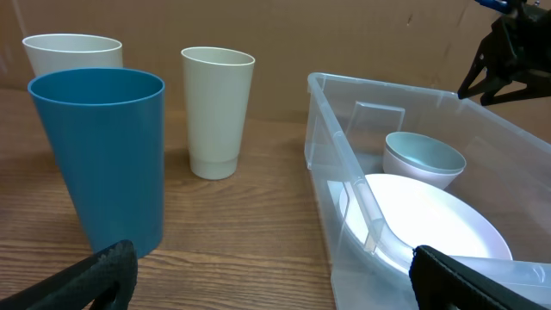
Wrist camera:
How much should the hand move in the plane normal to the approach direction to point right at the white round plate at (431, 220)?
0.195 meters to the right, 0.154 meters down

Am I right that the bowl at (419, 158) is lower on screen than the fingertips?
no

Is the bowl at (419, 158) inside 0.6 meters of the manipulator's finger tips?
yes

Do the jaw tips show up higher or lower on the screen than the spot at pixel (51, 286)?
higher

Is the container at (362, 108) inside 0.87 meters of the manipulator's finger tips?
yes

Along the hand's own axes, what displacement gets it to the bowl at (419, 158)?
0.221 meters to the right, 0.121 meters down, 0.314 meters forward

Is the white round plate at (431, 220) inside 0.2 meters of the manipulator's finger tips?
no

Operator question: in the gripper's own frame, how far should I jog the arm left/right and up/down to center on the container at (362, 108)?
0.150 meters to the right, 0.069 meters down

